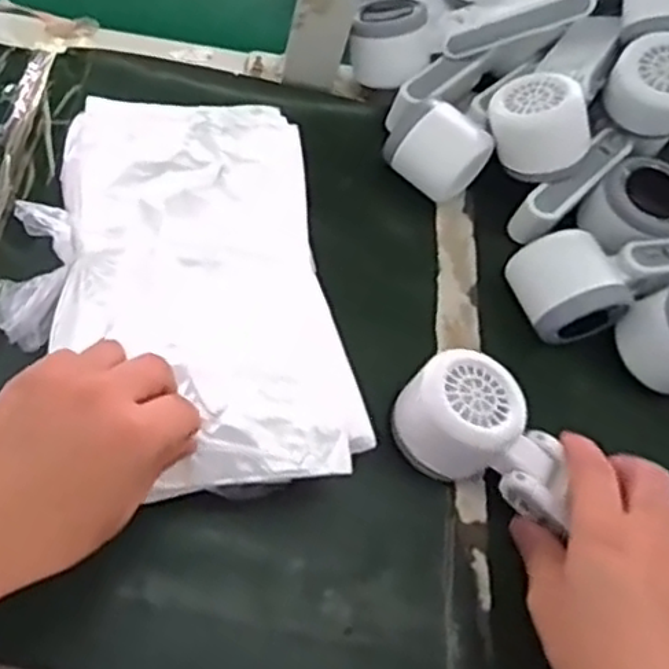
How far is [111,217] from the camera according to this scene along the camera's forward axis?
1.497 feet

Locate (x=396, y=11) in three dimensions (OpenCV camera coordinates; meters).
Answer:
(0.047, -0.240, 0.580)

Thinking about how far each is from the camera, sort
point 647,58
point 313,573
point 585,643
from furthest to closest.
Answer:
point 647,58, point 313,573, point 585,643

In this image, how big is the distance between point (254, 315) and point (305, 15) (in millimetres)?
223

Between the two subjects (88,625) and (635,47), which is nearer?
(88,625)

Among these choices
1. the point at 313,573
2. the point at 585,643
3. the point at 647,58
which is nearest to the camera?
the point at 585,643

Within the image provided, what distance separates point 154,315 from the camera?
43.4 centimetres

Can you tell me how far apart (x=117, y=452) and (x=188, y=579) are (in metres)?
0.128

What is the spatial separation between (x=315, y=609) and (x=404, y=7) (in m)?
0.406

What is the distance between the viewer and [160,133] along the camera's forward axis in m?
0.481

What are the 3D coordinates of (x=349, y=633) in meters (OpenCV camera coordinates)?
(0.002, 0.147, 0.453)

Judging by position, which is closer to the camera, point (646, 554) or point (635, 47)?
point (646, 554)

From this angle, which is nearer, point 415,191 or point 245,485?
point 245,485

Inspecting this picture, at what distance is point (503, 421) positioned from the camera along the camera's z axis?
464 mm

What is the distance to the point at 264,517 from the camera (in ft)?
1.514

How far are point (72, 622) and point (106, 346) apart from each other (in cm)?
14.8

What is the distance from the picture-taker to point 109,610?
437 mm

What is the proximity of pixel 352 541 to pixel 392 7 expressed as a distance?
1.216ft

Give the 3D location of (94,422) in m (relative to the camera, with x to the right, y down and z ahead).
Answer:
(-0.103, 0.037, 0.341)

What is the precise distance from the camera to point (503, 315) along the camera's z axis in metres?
0.564

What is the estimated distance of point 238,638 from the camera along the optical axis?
0.439 metres

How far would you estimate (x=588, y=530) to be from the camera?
1.418 ft
